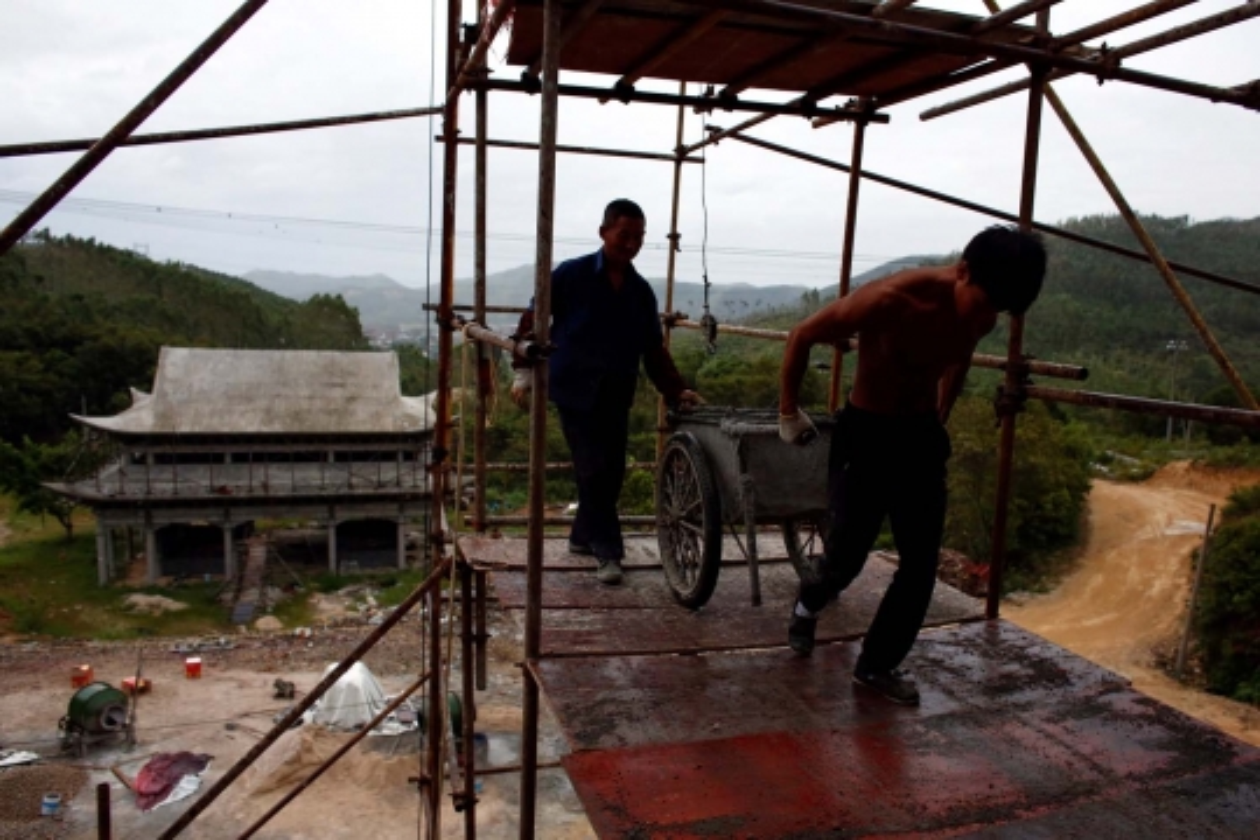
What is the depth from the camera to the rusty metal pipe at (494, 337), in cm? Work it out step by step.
Edge pixels: (452, 322), (538, 354)
Physical size across the view: about 31.0 cm
Size in the image = sqrt((538 - 452)^2 + (354 - 322)^2) = 92 px
Focal length: about 910 px
Depth = focal length * physical size / size in the image = 910 * 31.0 / 92 = 306.6 cm
